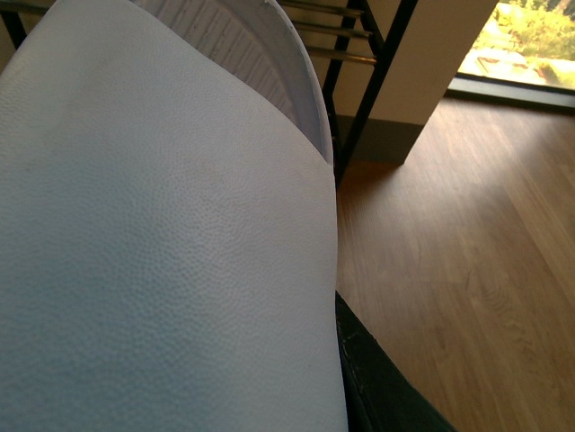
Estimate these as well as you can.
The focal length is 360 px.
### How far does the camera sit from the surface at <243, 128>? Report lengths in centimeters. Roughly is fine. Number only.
7

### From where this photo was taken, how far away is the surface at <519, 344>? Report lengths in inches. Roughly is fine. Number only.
25

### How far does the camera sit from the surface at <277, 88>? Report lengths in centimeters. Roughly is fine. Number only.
10

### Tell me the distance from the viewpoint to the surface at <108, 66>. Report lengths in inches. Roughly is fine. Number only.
3

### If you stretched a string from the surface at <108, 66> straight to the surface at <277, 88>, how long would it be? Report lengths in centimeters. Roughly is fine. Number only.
5

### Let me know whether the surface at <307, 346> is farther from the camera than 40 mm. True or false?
True

